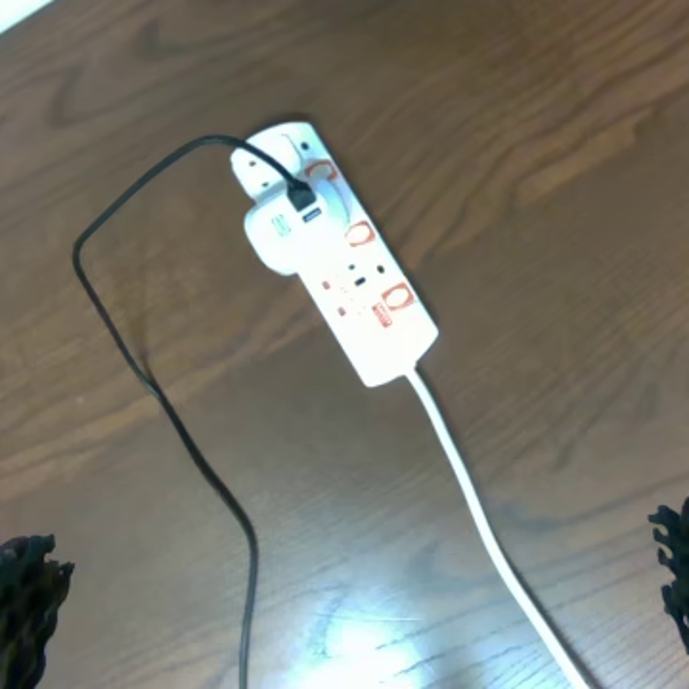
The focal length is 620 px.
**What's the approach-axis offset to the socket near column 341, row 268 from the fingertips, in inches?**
13.9

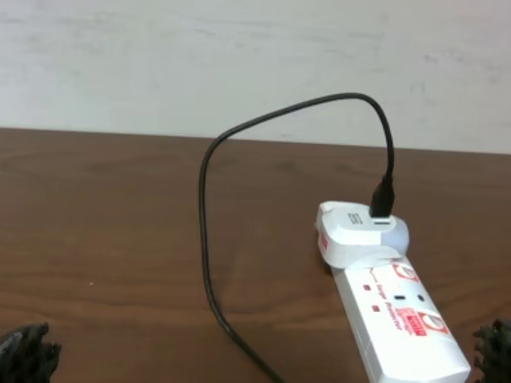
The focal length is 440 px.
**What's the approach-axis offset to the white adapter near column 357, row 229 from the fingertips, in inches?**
9.2

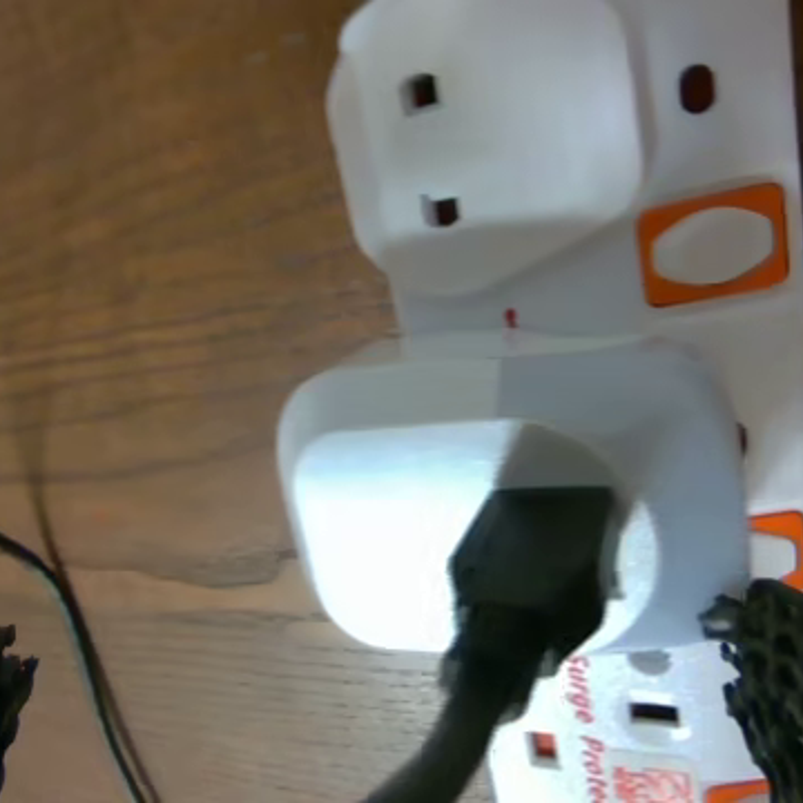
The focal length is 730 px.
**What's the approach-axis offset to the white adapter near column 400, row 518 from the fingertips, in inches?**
0.7

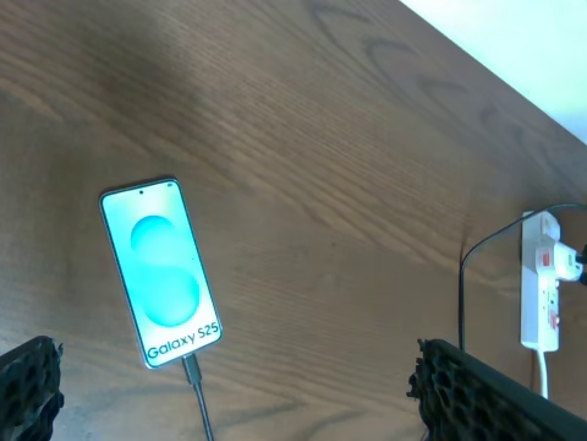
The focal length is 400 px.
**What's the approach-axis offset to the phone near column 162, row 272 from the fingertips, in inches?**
8.1

